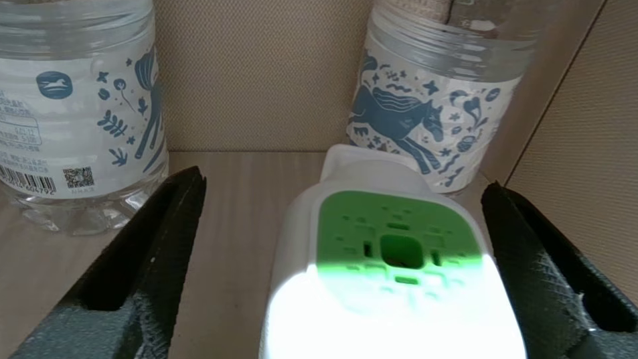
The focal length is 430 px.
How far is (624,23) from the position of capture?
176 mm

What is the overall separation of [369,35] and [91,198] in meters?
0.130

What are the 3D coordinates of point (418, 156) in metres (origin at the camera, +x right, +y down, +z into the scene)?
(0.042, -0.010, 0.184)

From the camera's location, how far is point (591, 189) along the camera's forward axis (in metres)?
0.190

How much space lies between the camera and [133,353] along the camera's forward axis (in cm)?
6.9

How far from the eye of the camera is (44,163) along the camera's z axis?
149 millimetres

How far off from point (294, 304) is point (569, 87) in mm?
184

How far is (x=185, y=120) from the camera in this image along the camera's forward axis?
21.7 centimetres

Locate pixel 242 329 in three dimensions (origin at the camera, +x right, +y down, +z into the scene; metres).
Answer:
(-0.029, 0.056, 0.158)

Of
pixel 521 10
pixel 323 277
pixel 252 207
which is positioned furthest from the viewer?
pixel 252 207

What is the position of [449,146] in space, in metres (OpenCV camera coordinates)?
(0.054, -0.014, 0.181)

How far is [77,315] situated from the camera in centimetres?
6.9

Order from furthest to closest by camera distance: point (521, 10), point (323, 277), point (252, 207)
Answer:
point (252, 207) > point (521, 10) > point (323, 277)

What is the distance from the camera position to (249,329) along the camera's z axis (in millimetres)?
159

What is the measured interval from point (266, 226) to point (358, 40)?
0.097 meters

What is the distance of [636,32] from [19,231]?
260 millimetres

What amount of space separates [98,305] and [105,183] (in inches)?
3.96

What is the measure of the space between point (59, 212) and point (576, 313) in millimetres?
173

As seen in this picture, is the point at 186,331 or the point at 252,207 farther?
the point at 252,207

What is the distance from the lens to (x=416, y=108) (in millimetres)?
174

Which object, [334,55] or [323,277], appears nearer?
[323,277]

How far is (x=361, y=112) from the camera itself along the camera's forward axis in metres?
0.196
